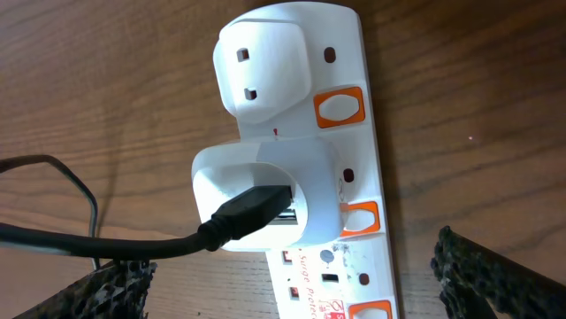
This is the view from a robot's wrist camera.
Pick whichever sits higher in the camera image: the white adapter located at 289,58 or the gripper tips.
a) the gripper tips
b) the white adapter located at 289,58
b

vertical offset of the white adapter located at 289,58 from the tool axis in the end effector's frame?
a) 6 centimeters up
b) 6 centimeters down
a

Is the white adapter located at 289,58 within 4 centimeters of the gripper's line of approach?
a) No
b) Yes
a

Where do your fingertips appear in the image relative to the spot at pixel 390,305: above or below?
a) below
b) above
b

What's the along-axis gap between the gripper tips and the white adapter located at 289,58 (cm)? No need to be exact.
6 centimeters

